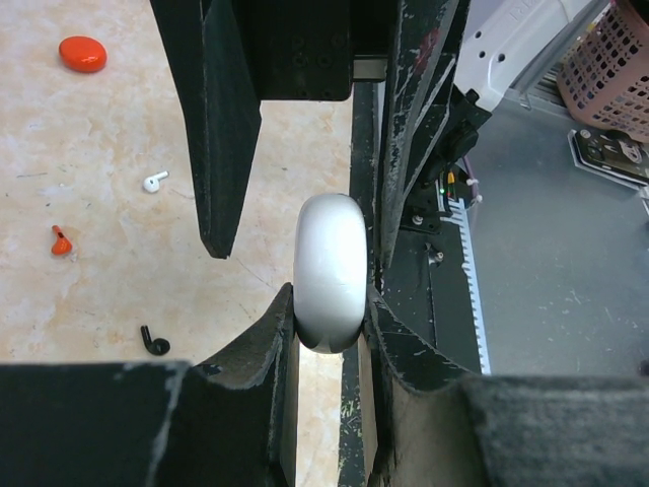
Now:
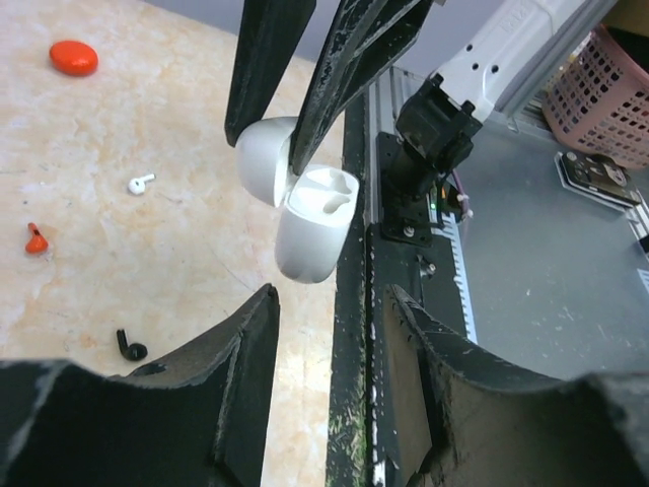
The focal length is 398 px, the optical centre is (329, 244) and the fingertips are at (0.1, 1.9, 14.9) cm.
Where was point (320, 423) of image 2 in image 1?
[333, 408]
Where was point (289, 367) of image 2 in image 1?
[304, 357]
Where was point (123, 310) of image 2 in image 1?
[145, 307]
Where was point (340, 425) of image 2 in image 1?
[351, 409]
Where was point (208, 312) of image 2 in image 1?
[225, 307]
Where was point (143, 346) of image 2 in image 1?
[166, 341]
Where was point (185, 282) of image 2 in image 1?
[201, 278]
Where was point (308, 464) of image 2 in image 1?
[322, 446]
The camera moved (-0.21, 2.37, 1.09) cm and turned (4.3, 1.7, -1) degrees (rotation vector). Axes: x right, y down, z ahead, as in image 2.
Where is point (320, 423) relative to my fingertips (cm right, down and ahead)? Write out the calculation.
In image 1: (333, 408)
Lens distortion: small
Without the rotation = (333, 408) rotated by (-4.3, -1.7, 1) degrees = (318, 444)
Parallax in y = 444 − 423 = 21 px
Pixels from centre = 444 − 244 = 200 px
Depth = (focal length × move down − pixels from centre × move ahead) / parallax = (398 × 2.37 − 200 × 1.09) / 21 = (943.26 − 218) / 21 = 725.26 / 21 = 34.5 cm
Right of the camera ≈ -0.8 cm
Down from the camera ≈ 15.7 cm
From the fingertips = (right, down, depth) − fingertips = (-0.8, 15.7, 34.5) − (0.1, 1.9, 14.9) = (-0.9, 13.8, 19.6) cm
Between the fingers? no
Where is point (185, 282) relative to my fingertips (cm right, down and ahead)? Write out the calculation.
In image 1: (201, 278)
Lens distortion: small
Without the rotation = (201, 278) rotated by (-4.3, -1.7, 1) degrees = (186, 306)
Parallax in y = 306 − 282 = 24 px
Pixels from centre = 306 − 244 = 62 px
Depth = (focal length × move down − pixels from centre × move ahead) / parallax = (398 × 2.37 − 62 × 1.09) / 24 = (943.26 − 67.58) / 24 = 875.68 / 24 = 36.5 cm
Right of the camera ≈ -13.4 cm
Down from the camera ≈ 3.5 cm
From the fingertips = (right, down, depth) − fingertips = (-13.4, 3.5, 36.5) − (0.1, 1.9, 14.9) = (-13.5, 1.6, 21.6) cm
Between the fingers? no
